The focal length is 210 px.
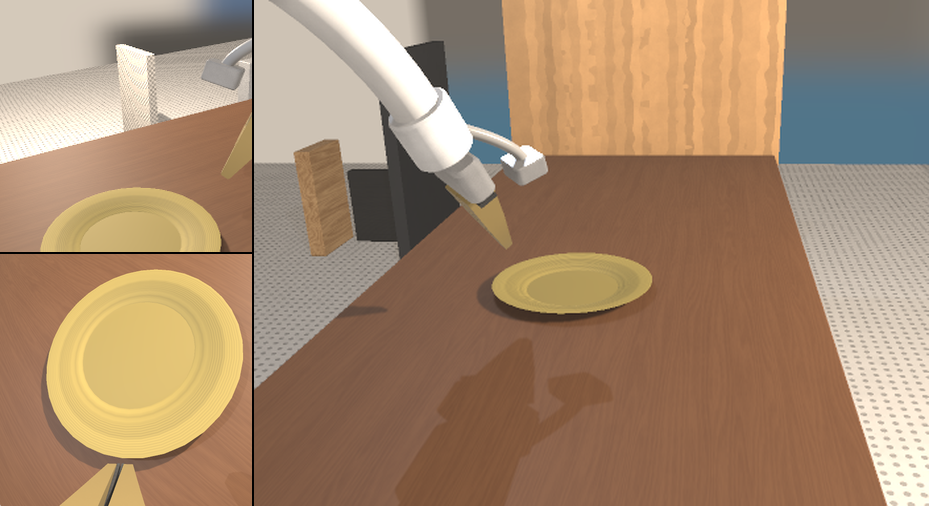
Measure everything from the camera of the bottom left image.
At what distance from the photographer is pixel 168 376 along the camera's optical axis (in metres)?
0.204

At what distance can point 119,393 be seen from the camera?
0.218 metres

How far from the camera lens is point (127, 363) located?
225mm

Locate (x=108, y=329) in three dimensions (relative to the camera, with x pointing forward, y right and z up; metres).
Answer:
(0.249, -0.022, 0.062)

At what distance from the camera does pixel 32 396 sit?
0.881ft

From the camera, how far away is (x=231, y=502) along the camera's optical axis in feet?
0.491

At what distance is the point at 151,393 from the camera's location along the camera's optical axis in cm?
20.5

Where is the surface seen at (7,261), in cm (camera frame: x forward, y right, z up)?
(49.0, -37.6, 34.9)

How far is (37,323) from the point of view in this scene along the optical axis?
0.314m

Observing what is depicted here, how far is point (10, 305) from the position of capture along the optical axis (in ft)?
1.224

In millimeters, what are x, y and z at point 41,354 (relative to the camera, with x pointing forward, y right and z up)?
(286, -124, 37)

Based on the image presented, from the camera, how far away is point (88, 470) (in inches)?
8.22
